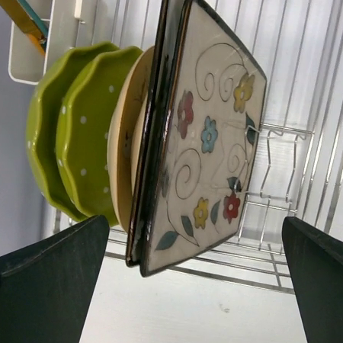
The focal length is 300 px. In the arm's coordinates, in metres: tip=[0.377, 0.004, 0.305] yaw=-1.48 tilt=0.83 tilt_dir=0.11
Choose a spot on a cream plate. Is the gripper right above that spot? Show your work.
Cream plate: at (126, 137)
Where the gripper would land: (205, 196)
Error right in the image ≈ -0.061 m
Error up in the image ≈ 0.052 m
Image right, in the arm's axes = (cos(yaw), sin(yaw)) = (cos(-1.48), sin(-1.48)) = (0.091, -0.996)
Image up, in the arm's axes = (-sin(yaw), cos(yaw)) = (0.996, 0.091)
Move = error right × image right + error up × image up = -0.061 × (0.091, -0.996) + 0.052 × (0.996, 0.091) = (0.046, 0.065) m
New position = tip + move = (0.377, 0.004) + (0.046, 0.065) = (0.423, 0.069) m
Length of the move = √(0.046² + 0.065²) = 0.080 m
Lined up (within 0.02 m)? 0.080 ≥ 0.02, so no
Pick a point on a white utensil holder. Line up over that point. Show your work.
White utensil holder: at (29, 62)
Where the gripper would land: (205, 196)
Error right in the image ≈ -0.185 m
Error up in the image ≈ 0.139 m
Image right, in the arm's axes = (cos(yaw), sin(yaw)) = (cos(-1.48), sin(-1.48)) = (0.091, -0.996)
Image up, in the arm's axes = (-sin(yaw), cos(yaw)) = (0.996, 0.091)
Move = error right × image right + error up × image up = -0.185 × (0.091, -0.996) + 0.139 × (0.996, 0.091) = (0.122, 0.197) m
New position = tip + move = (0.377, 0.004) + (0.122, 0.197) = (0.499, 0.201) m
Length of the move = √(0.122² + 0.197²) = 0.232 m
Lined up to begin with (within 0.02 m)? 0.232 ≥ 0.02, so no
